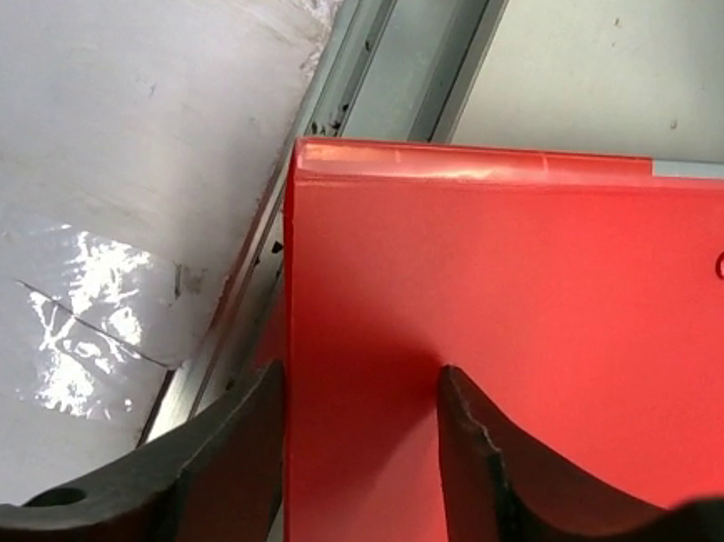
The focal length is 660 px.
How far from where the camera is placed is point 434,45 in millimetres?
190

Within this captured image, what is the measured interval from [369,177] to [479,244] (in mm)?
30

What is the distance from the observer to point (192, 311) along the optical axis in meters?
0.17

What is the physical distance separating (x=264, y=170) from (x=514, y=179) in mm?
65

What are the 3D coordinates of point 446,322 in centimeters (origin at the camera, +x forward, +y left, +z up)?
(15.3, -2.0, -1.2)

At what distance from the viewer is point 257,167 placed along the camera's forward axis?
0.567ft

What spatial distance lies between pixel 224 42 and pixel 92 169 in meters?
0.05

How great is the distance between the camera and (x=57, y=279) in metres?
0.16

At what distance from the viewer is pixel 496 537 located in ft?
0.22

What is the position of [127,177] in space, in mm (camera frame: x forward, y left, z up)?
(165, 58, 23)

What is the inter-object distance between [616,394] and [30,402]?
148 mm

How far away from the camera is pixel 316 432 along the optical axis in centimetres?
15.2

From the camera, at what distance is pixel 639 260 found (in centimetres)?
16.4

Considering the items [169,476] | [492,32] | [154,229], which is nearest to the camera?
[169,476]

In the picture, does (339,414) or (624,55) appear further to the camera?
(624,55)

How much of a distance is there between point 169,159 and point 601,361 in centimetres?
12.1

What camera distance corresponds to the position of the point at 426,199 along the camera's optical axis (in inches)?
5.78

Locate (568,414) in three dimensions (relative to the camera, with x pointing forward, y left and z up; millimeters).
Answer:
(165, -53, -37)

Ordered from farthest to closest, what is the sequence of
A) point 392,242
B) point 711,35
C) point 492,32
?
point 711,35 → point 492,32 → point 392,242

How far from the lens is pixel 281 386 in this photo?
0.447 feet

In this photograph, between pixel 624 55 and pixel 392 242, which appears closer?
pixel 392 242

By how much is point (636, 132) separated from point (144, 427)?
171 mm

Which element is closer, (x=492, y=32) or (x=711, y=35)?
(x=492, y=32)
